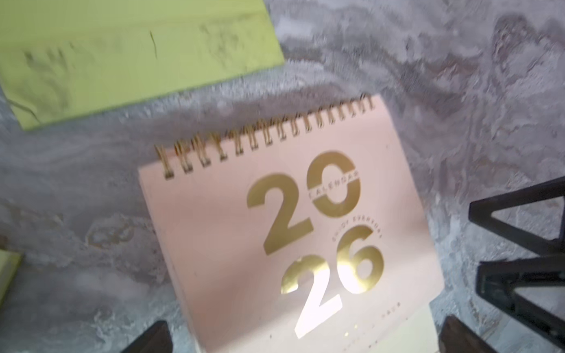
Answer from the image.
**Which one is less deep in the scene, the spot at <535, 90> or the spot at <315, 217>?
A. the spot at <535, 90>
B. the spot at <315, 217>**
B

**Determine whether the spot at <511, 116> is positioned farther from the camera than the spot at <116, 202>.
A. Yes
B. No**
A

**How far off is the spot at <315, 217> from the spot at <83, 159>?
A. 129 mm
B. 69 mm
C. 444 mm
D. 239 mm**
A

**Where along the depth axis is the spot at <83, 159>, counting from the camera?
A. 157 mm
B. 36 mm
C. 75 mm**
A

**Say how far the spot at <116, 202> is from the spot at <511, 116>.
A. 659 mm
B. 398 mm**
B

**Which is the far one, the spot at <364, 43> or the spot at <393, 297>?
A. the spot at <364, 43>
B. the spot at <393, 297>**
A

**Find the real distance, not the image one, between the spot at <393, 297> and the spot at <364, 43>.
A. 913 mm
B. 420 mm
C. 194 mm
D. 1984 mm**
C

